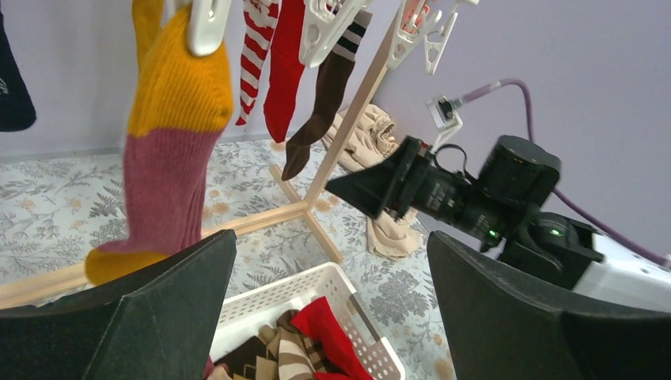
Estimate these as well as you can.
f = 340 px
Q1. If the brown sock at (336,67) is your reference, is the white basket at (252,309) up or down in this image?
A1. down

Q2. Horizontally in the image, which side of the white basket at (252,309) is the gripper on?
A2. right

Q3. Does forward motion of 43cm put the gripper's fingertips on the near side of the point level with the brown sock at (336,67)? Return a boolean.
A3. false

